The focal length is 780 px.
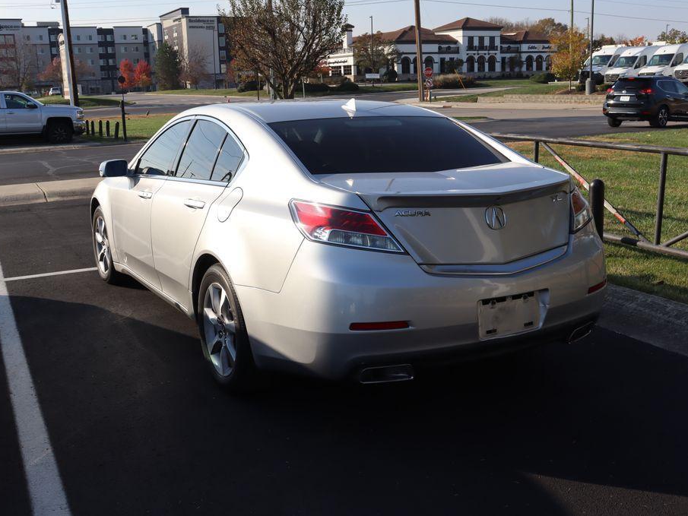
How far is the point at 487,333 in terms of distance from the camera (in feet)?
12.2

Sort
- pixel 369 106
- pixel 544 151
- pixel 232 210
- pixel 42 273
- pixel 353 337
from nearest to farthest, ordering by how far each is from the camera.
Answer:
1. pixel 353 337
2. pixel 232 210
3. pixel 369 106
4. pixel 42 273
5. pixel 544 151

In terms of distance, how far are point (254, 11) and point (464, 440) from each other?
26516mm

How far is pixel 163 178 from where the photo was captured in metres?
5.27

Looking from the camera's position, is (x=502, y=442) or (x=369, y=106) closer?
(x=502, y=442)

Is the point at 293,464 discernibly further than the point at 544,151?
No

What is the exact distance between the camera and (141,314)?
5.97 m

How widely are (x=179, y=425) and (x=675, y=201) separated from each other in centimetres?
790

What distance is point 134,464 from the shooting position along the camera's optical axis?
3.59 metres

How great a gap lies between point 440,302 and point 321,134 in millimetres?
1425

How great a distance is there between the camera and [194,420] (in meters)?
4.06

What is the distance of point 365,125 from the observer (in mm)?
4696

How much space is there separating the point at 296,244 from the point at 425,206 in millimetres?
629

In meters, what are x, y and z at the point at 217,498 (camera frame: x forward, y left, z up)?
(3.28, 0.54, -1.02)

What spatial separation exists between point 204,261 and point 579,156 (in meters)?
12.0

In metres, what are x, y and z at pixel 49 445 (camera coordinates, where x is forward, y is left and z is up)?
(3.80, 1.45, -0.92)

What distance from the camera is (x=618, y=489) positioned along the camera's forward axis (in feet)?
10.9

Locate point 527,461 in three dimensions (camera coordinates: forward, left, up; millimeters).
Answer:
(3562, -836, -930)

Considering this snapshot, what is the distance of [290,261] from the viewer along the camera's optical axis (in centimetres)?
368

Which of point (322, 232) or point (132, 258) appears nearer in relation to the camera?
point (322, 232)

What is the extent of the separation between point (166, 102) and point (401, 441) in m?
67.6

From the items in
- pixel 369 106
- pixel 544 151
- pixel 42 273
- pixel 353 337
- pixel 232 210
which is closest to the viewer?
pixel 353 337

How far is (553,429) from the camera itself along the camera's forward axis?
3.89 m
